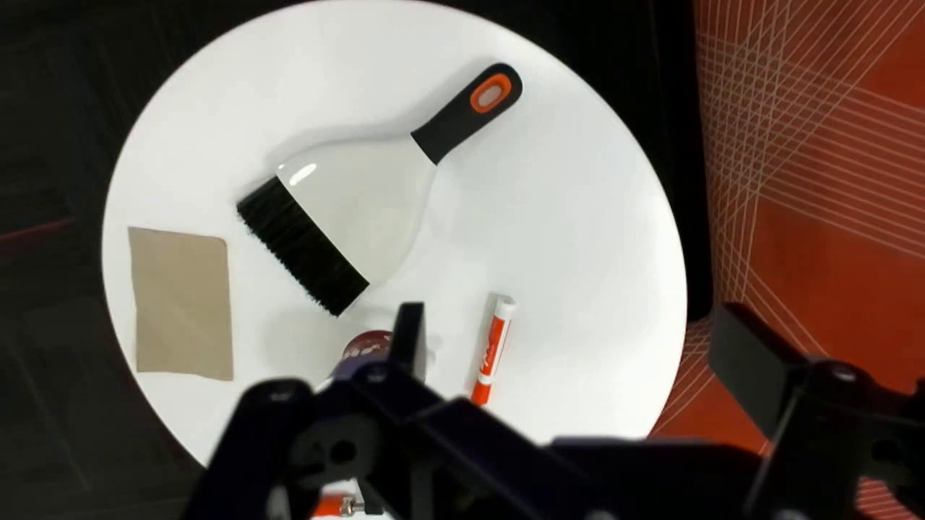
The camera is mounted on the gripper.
Any idea how wide the black brush handle is in millimetres? Digits only.
34

how long the black brush handle in real life
Give it in millimetres. Digits only.
102

